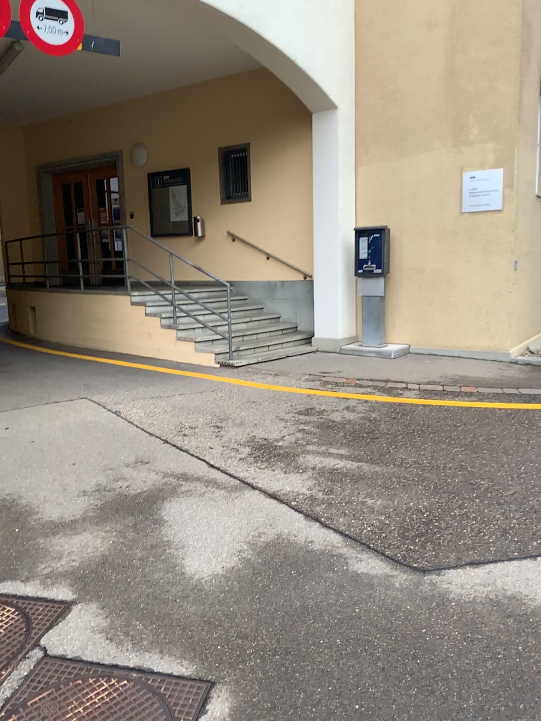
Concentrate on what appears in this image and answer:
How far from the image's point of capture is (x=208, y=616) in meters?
2.53

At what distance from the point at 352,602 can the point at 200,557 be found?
0.81m

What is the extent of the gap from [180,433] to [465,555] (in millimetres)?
2514

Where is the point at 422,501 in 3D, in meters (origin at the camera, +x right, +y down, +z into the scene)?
(0.92, 0.89, 3.60)

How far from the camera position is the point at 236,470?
161 inches

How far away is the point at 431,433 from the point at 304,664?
9.35 ft

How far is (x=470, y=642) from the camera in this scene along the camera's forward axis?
236 centimetres

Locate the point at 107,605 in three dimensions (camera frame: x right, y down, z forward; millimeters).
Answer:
(-708, 1104, 2609)

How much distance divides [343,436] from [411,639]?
2416mm

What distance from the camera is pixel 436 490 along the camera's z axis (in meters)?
3.75

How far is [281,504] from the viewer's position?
11.8ft

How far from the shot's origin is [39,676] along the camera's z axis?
2203mm

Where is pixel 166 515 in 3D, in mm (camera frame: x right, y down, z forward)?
(-593, 938, 3443)

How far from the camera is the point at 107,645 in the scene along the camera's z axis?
7.73 feet

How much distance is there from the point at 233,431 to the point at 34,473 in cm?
157

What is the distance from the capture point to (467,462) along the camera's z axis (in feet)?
13.8

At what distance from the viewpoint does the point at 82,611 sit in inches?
101
